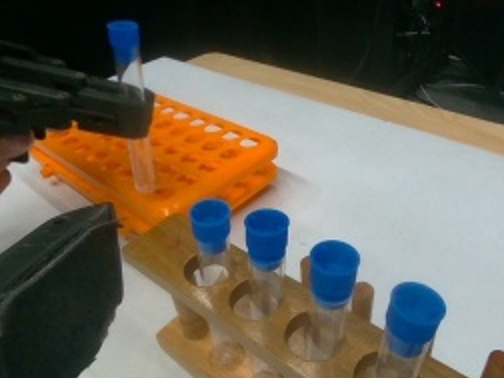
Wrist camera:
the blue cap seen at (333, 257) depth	6 inches
